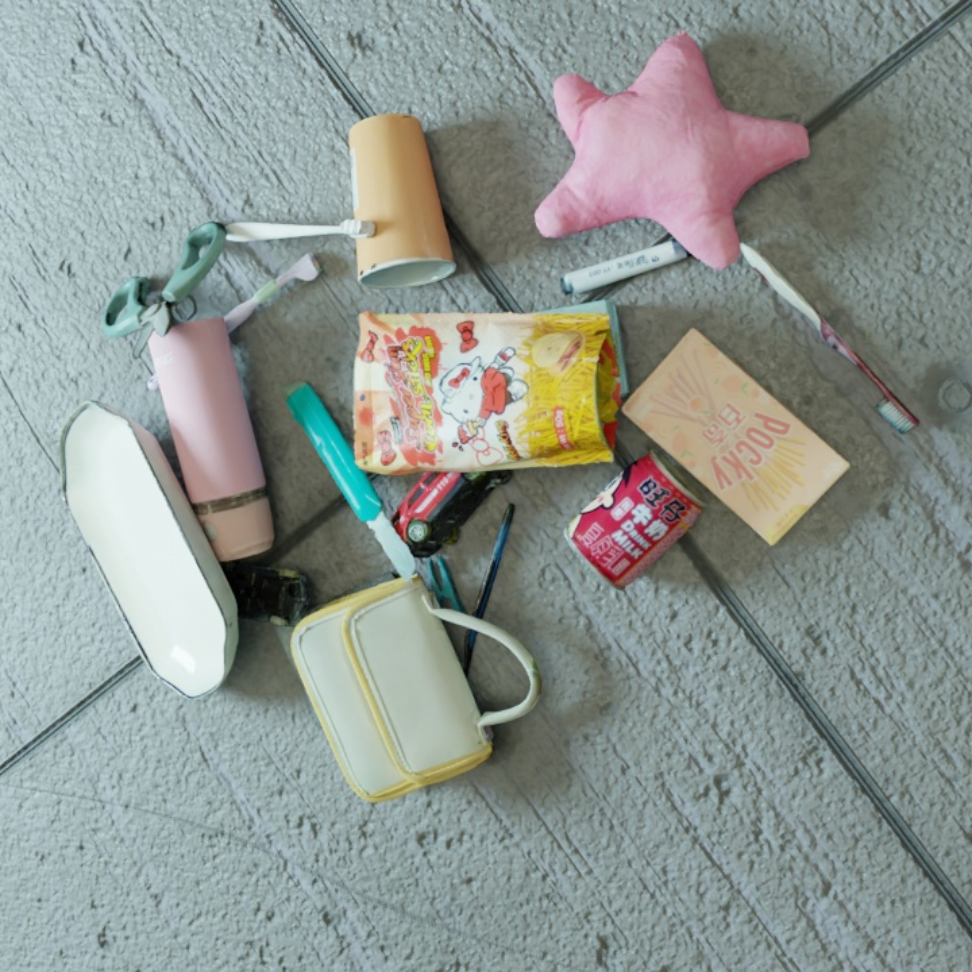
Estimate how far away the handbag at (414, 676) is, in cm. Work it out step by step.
Edges: (329, 745), (534, 658)
Actual span across the view ≈ 17.8 cm
Apparent span = √((534 − 329)² + (745 − 658)²) = 223 px
Focal length ≈ 1240 px
Distance = focal length × actual span / apparent span = 1240 × 17.8 / 223 = 99.0 cm
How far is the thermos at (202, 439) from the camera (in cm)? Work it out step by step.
Edges: (181, 323), (242, 559)
Actual span across the view ≈ 20.5 cm
Apparent span = √((242 − 181)² + (559 − 323)²) = 244 px
Distance = focal length × actual span / apparent span = 1240 × 20.5 / 244 = 104.2 cm
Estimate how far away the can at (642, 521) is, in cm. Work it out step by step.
Edges: (589, 564), (677, 479)
Actual span across the view ≈ 9.3 cm
Apparent span = √((677 − 589)² + (564 − 479)²) = 122 px
Distance = focal length × actual span / apparent span = 1240 × 9.3 / 122 = 94.5 cm
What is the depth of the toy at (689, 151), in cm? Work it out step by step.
Edges: (567, 137), (809, 137)
Actual span across the view ≈ 18.0 cm
Apparent span = 809 − 567 = 242 px
Distance = focal length × actual span / apparent span = 1240 × 18.0 / 242 = 92.2 cm
